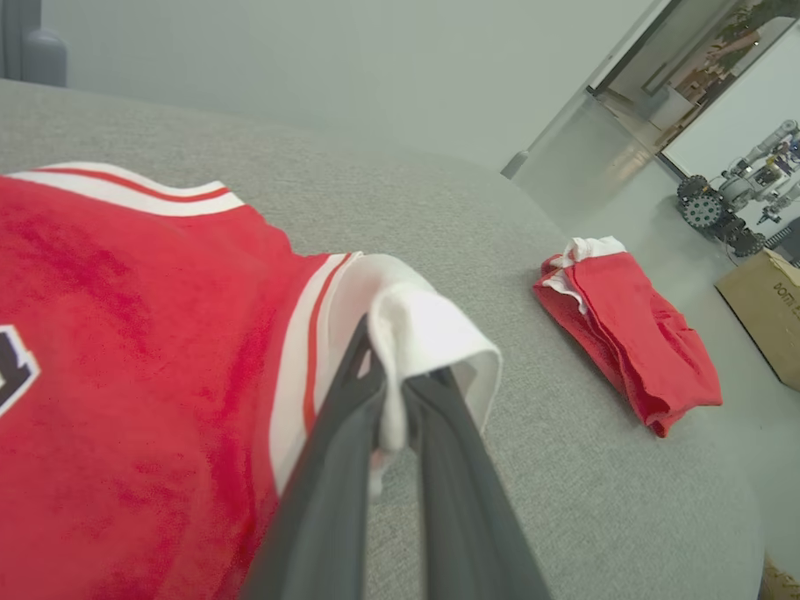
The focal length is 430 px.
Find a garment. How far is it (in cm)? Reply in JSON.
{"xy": [647, 353], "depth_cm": 32.6}
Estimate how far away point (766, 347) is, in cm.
116.0
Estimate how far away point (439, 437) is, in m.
0.073
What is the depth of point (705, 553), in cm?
27.6
